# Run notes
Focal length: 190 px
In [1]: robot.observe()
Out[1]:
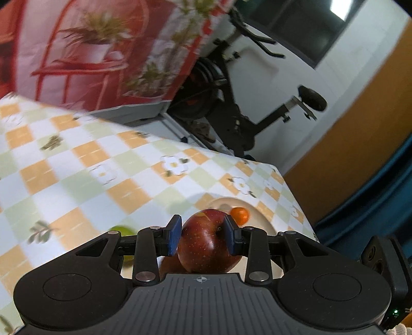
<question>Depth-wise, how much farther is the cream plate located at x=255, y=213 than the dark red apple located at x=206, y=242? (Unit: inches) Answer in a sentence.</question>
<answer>It's 10 inches farther away.</answer>
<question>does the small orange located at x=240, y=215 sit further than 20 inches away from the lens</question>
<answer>No</answer>
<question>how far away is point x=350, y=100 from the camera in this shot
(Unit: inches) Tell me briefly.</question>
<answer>About 38 inches.</answer>
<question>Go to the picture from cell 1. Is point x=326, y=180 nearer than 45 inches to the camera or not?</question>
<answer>Yes</answer>
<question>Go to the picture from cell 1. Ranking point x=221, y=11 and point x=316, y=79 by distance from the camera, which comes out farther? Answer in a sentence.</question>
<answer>Point x=316, y=79 is deeper.</answer>
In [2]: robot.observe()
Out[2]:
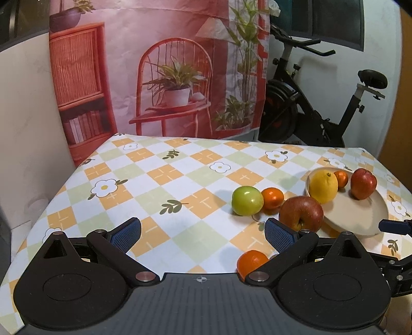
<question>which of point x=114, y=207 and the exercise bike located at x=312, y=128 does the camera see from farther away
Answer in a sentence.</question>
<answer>I'd go with the exercise bike located at x=312, y=128.</answer>
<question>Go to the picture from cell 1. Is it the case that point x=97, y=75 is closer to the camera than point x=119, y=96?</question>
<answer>Yes</answer>
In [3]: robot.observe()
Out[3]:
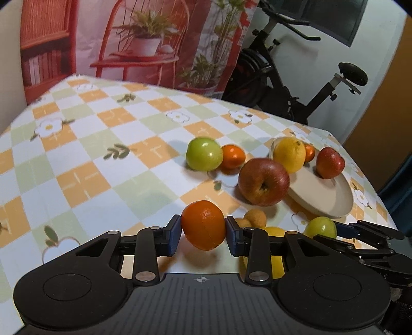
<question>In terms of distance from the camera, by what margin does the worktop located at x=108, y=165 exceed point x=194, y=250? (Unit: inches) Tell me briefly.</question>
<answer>2 inches, approximately.</answer>
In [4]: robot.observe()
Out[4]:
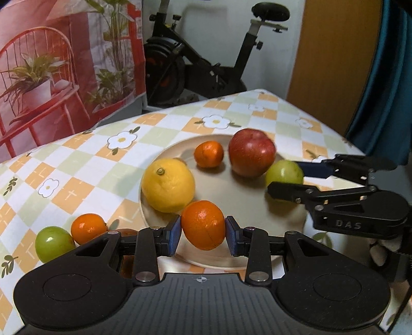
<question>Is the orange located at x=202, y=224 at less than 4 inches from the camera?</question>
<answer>No</answer>
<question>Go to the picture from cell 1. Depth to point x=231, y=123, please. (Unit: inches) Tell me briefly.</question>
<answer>Approximately 48 inches.</answer>
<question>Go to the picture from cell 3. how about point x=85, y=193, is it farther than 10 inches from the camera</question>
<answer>No</answer>
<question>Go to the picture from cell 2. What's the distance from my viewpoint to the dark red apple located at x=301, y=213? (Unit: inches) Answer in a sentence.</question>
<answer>I'd estimate 9 inches.</answer>
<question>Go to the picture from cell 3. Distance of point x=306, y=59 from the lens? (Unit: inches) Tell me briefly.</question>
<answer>About 44 inches from the camera.</answer>
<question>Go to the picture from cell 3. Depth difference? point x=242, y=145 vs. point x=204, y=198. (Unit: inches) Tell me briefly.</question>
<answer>4 inches, approximately.</answer>
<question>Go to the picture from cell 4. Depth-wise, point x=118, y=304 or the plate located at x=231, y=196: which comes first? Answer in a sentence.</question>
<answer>Pretty sure it's point x=118, y=304.</answer>
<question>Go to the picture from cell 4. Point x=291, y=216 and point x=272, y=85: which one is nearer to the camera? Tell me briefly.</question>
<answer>Closer: point x=291, y=216</answer>
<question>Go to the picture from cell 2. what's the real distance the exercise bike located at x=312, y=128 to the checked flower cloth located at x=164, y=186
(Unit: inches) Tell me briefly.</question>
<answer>Just about 47 inches.</answer>
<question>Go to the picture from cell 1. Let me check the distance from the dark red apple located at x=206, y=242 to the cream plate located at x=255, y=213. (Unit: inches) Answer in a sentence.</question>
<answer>It comes to 11 inches.</answer>
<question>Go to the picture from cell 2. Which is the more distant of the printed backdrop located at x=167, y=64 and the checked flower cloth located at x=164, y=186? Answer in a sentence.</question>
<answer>The more distant is the printed backdrop.</answer>
